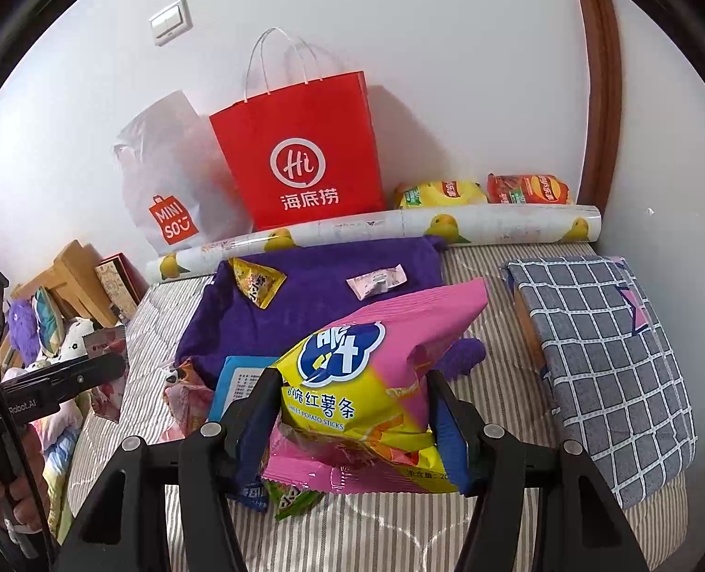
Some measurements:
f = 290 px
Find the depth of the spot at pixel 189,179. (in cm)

39 cm

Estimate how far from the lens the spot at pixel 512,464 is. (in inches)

2 in

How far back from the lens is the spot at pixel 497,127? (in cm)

43 cm

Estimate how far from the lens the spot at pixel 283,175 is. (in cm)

41 cm

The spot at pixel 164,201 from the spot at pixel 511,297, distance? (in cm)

57 cm

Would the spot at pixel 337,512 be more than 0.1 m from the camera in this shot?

yes

